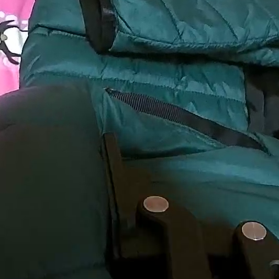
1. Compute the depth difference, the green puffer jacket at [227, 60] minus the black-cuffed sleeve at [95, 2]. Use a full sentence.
The distance from the camera to the green puffer jacket at [227, 60] minus the distance to the black-cuffed sleeve at [95, 2] comes out to 2.0 in.
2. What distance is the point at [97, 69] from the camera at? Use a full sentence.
From where the picture was taken, the point at [97, 69] is about 9.4 in away.
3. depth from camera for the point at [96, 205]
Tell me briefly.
The depth of the point at [96, 205] is 3.4 in.
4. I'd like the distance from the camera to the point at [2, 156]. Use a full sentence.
Seen from the camera, the point at [2, 156] lies at a depth of 3.6 in.
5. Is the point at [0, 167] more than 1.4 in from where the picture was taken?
yes
